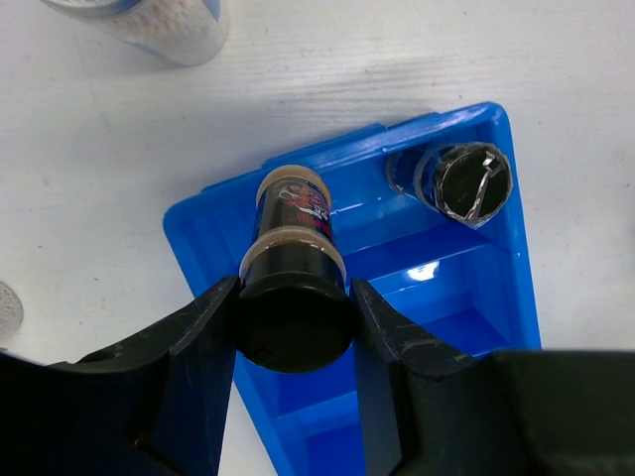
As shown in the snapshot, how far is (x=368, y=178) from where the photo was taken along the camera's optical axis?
0.296 meters

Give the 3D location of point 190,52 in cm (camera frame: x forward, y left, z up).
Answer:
(22.5, 6.9, 11.1)

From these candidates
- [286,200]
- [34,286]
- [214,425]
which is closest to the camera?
[214,425]

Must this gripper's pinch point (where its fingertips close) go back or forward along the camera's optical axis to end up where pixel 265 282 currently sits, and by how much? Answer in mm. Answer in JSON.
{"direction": "back", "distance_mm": 34}

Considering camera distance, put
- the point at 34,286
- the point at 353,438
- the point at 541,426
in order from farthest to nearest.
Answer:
1. the point at 353,438
2. the point at 34,286
3. the point at 541,426

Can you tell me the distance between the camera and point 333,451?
33.2 centimetres

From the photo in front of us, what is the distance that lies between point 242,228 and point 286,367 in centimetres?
18.7

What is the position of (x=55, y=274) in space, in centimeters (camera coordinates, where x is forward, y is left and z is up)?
(30.7, 20.3, -2.6)

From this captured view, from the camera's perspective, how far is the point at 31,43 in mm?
258

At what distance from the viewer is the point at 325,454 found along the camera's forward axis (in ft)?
1.091

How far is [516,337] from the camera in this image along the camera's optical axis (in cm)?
26.5

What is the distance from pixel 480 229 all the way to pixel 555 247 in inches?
4.48

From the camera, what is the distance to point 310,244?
0.136m

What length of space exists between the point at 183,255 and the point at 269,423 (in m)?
0.132

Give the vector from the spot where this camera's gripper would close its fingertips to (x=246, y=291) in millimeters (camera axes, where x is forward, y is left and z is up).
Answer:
(-30, 14, 2)

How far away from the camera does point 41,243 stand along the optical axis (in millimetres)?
299

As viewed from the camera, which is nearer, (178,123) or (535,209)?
(178,123)

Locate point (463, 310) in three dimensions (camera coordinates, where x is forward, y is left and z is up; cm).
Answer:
(33.2, -13.1, -5.9)

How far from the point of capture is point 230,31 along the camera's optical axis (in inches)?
10.38

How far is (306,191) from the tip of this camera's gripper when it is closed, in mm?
48

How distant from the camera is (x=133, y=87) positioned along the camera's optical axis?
27.0 centimetres

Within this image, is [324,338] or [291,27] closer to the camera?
[324,338]

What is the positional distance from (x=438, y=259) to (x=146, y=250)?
8.63 inches

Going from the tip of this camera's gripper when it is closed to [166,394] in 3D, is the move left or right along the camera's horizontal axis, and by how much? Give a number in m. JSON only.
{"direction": "left", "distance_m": 0.022}

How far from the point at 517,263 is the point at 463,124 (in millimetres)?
93

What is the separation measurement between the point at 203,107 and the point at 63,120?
99mm

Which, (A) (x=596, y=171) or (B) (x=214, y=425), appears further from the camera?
(A) (x=596, y=171)
